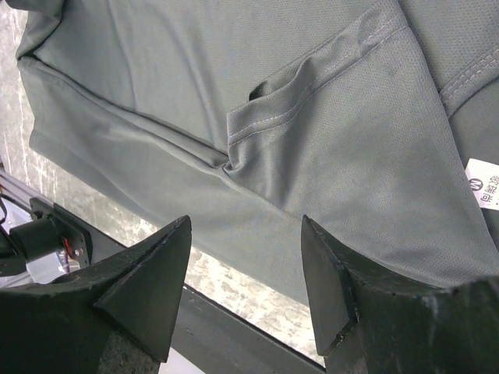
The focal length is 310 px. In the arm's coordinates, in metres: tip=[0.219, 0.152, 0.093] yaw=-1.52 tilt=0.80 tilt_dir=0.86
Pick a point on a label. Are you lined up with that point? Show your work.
Label: at (482, 173)
Spot straight below the gripper: (320, 178)
Gap right in the picture ≈ 0.088 m
Gap up in the picture ≈ 0.021 m
Picture right, in the arm's axes = (cos(yaw), sin(yaw)) = (cos(-1.52), sin(-1.52)) = (0.051, -0.999)
Picture up, in the arm's axes = (-sin(yaw), cos(yaw)) = (0.999, 0.051)
Move = gap right * picture right + gap up * picture up = 0.088 * (0.051, -0.999) + 0.021 * (0.999, 0.051) = (0.025, -0.087) m
Target = tip + move = (0.219, 0.152) + (0.025, -0.087) = (0.244, 0.065) m
Length of the move = sqrt(0.025^2 + (-0.087)^2) = 0.091 m
Lined up (within 0.02 m)? 0.091 >= 0.02, so no
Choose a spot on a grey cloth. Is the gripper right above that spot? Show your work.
Grey cloth: at (192, 108)
Spot straight below the gripper: (320, 178)
Gap right in the picture ≈ -0.119 m
Gap up in the picture ≈ 0.039 m
Picture right, in the arm's axes = (cos(yaw), sin(yaw)) = (cos(-1.52), sin(-1.52)) = (0.051, -0.999)
Picture up, in the arm's axes = (-sin(yaw), cos(yaw)) = (0.999, 0.051)
Move = gap right * picture right + gap up * picture up = -0.119 * (0.051, -0.999) + 0.039 * (0.999, 0.051) = (0.033, 0.121) m
Target = tip + move = (0.219, 0.152) + (0.033, 0.121) = (0.252, 0.273) m
Length of the move = sqrt(0.033^2 + 0.121^2) = 0.125 m
Lined up (within 0.02 m)? 0.125 >= 0.02, so no
